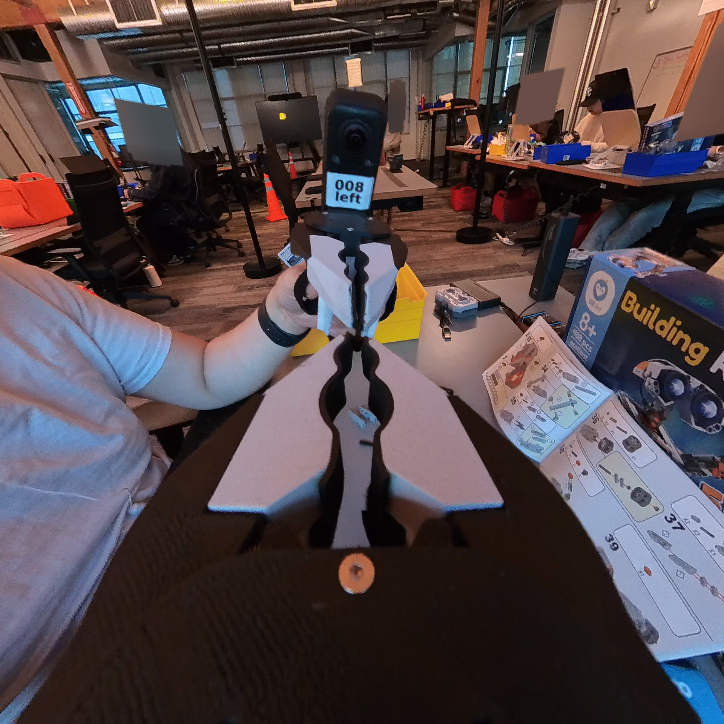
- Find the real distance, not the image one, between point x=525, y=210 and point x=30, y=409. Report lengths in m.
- Best guess: 4.266 m.
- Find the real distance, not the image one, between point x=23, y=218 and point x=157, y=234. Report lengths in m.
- Best guess: 1.052 m.
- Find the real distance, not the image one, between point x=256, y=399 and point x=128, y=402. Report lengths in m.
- Best guess: 1.066 m.
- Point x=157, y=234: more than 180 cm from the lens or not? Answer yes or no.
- yes
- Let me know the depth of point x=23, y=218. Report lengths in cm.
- I'd say 220.3 cm.
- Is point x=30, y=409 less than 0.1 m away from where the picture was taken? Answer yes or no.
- no
